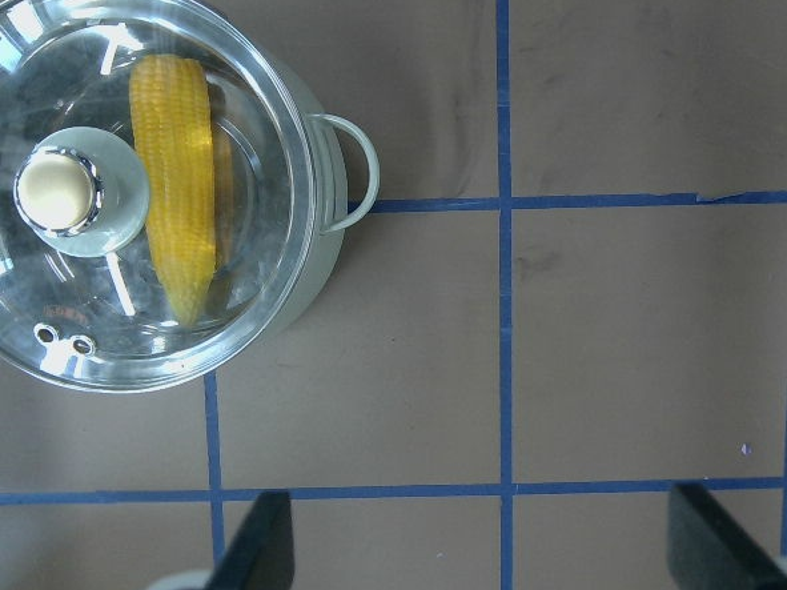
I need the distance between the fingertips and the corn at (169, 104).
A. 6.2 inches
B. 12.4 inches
B.
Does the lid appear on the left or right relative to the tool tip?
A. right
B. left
B.
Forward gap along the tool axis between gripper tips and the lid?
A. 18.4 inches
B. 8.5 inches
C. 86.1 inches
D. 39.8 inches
B.
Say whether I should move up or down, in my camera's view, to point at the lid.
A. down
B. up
B.
